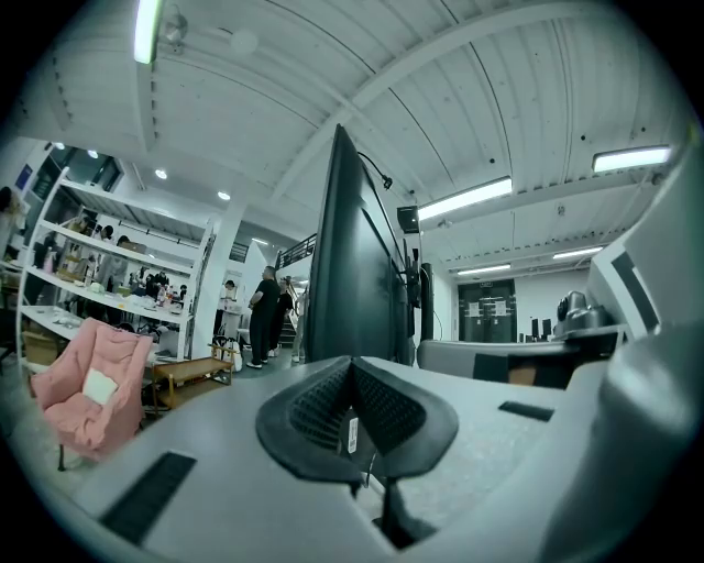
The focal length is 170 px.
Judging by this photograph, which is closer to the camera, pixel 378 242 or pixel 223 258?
pixel 378 242

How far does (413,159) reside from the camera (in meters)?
1.493

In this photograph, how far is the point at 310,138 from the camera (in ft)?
4.433

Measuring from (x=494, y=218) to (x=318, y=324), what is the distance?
3.194m

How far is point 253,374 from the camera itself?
6.236 ft

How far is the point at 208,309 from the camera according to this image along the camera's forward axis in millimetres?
1451

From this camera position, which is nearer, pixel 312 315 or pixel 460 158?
pixel 312 315

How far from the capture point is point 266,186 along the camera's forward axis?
2.049 m

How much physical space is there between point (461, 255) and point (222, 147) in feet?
15.927

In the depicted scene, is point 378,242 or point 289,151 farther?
point 289,151

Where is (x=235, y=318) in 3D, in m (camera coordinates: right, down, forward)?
(-2.519, 0.835, 3.194)

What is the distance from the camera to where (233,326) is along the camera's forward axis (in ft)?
10.316

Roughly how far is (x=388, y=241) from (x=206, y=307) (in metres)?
1.940

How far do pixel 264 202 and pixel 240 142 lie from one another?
2.880 ft

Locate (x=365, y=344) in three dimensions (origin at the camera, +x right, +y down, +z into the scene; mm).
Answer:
(27, 116, 287)

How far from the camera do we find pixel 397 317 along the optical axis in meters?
0.550

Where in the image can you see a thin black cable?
(367, 478)

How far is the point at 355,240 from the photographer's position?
0.284m
